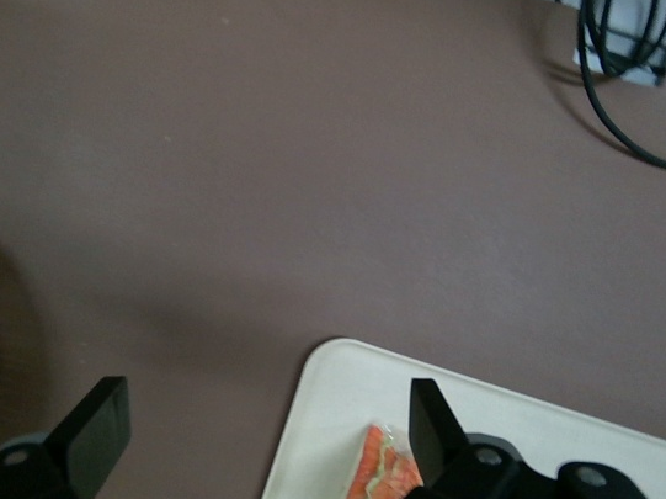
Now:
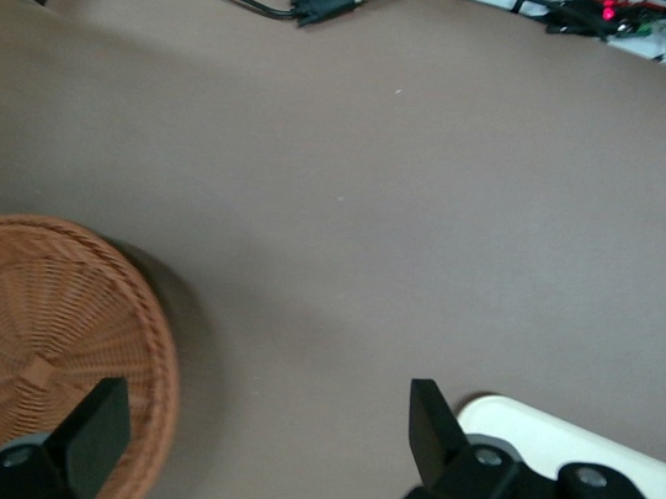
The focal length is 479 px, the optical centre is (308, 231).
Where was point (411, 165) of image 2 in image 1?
[243, 98]
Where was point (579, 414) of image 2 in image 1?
[432, 351]
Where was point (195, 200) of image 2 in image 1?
[2, 149]
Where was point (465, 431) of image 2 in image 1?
[315, 381]
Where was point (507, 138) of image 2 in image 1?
[343, 65]
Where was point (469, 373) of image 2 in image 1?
[317, 318]
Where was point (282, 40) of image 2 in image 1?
out of view
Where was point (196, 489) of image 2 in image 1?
hidden
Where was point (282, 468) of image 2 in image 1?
hidden
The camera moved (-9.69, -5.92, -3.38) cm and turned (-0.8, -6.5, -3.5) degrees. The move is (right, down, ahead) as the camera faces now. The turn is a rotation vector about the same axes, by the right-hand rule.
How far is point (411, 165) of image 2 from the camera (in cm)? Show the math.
In image 1: (243, 98)
Lens distortion: small
With the camera's turn undone = (243, 98) rotated by (0.8, 6.5, 3.5) degrees = (306, 90)
Shift in x = 306 - 411 = -105 px
Pixels from centre = 306 - 308 = -2 px
Depth = (focal length * move right - pixels from centre * move ahead) / shift = (479 * (-9.69) - (-2) * (-3.38)) / (-105) = (-4641.51 - 6.76) / (-105) = -4648.27 / (-105) = 44.3 cm
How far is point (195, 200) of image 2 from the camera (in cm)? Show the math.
In image 1: (2, 149)
Lens distortion: small
With the camera's turn undone = (2, 149) rotated by (0.8, 6.5, 3.5) degrees = (78, 131)
Shift in x = 78 - 195 = -117 px
Pixels from centre = 78 - 308 = -230 px
Depth = (focal length * move right - pixels from centre * move ahead) / shift = (479 * (-9.69) - (-230) * (-3.38)) / (-117) = (-4641.51 - 777.4) / (-117) = -5418.91 / (-117) = 46.3 cm
